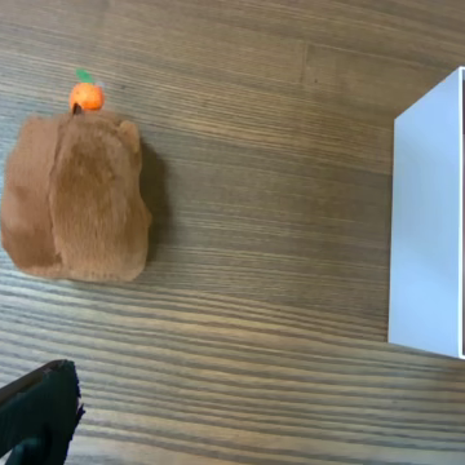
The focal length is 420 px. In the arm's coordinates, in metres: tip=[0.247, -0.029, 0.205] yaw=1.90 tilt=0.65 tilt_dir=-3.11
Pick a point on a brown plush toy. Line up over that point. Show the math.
Brown plush toy: pixel (75, 217)
Going straight down, the gripper lands at: (214, 326)
Offset right in the picture ≈ -0.080 m
Offset up in the picture ≈ 0.061 m
Picture right, in the arm's axes = (cos(yaw), sin(yaw)) = (cos(1.90), sin(1.90)) = (-0.323, 0.946)
Picture up, in the arm's axes = (-sin(yaw), cos(yaw)) = (-0.946, -0.323)
Move = offset right · picture right + offset up · picture up = -0.080 · (-0.323, 0.946) + 0.061 · (-0.946, -0.323) = (-0.032, -0.095) m
New position = tip + move = (0.247, -0.029) + (-0.032, -0.095) = (0.215, -0.124) m
Distance to move = √((-0.032)² + (-0.095)²) = 0.100 m
Lined up already (within 0.02 m)? 0.100 ≥ 0.02, so no
